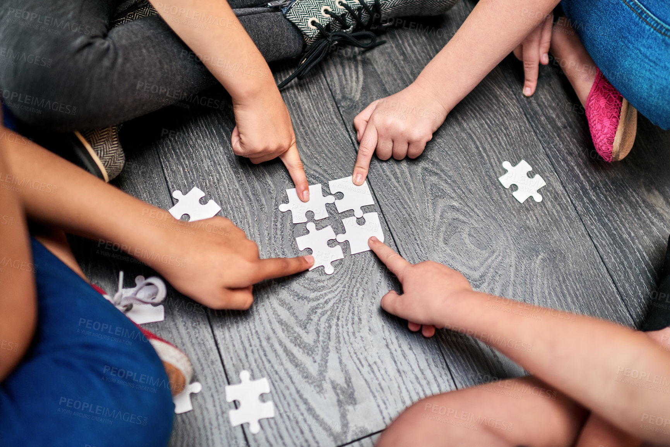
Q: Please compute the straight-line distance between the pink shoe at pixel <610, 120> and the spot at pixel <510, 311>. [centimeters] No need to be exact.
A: 26 centimeters
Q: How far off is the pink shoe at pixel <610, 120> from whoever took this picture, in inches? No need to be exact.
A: 25 inches
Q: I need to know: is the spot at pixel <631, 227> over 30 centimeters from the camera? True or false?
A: True
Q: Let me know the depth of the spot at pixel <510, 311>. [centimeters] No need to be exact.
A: 53 centimeters
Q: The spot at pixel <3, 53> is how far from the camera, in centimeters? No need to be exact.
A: 51 centimeters
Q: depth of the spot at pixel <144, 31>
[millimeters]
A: 551 millimeters
